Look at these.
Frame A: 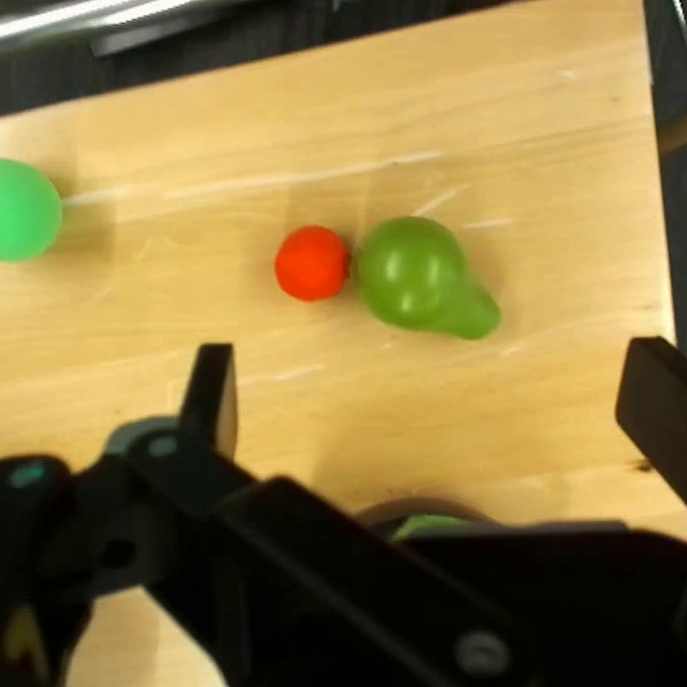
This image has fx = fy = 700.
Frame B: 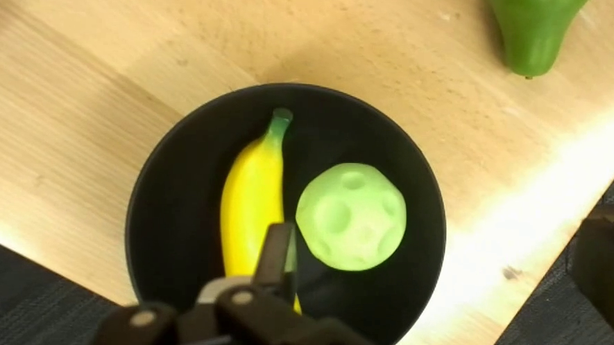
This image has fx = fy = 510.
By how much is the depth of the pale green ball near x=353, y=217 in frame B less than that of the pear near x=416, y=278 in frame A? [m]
0.106m
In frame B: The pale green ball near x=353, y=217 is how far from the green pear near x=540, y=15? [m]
approx. 0.162m
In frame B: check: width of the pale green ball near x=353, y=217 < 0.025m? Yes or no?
no
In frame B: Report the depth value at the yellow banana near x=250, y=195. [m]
approx. 0.295m
